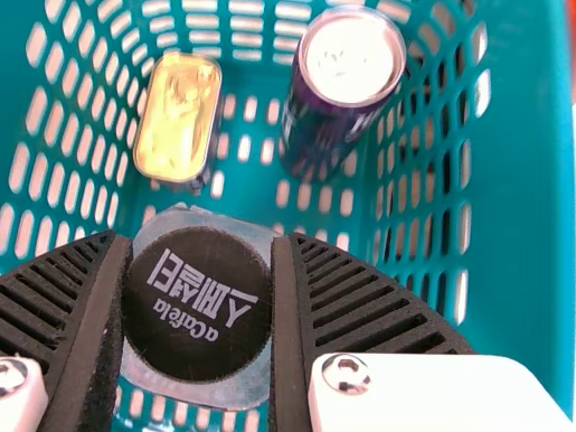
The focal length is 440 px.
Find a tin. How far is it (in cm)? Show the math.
Position in the image: (350, 56)
Opposite edges: (291, 65), (375, 118)
Size in pixels = √((375 − 291)² + (118 − 65)²) = 99 px
Physical size ≈ 5.4 cm
Depth = focal length × physical size ÷ size in pixels = 440 × 5.4 ÷ 99 = 24.0 cm
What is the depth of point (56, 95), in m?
0.263
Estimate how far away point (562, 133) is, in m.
0.161
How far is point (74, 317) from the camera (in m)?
0.087
